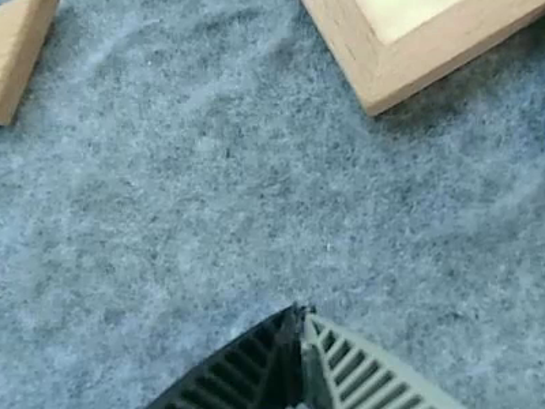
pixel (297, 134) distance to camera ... 5.4 in.
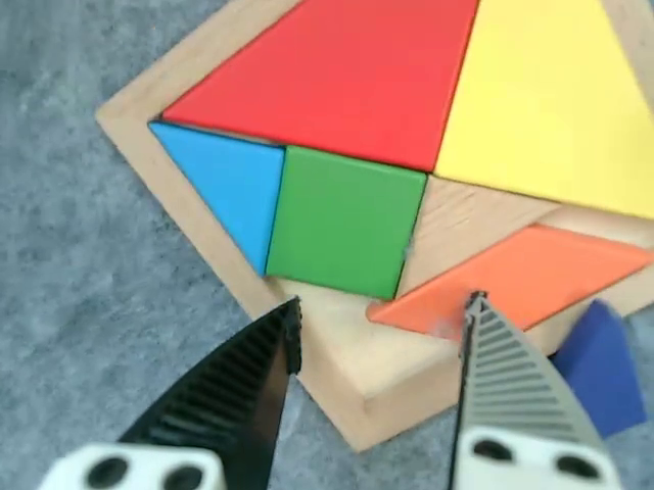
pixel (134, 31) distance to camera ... 4.6 in.
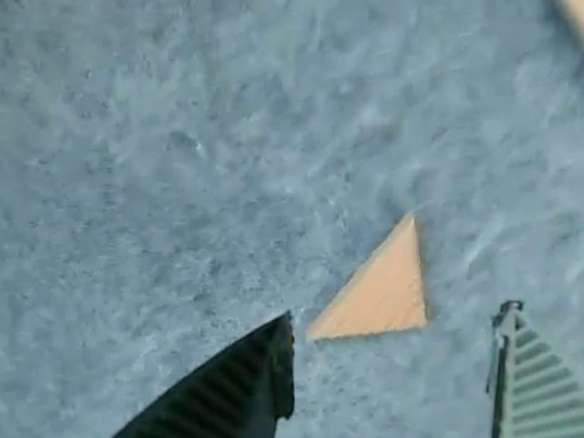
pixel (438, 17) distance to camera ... 6.2 in.
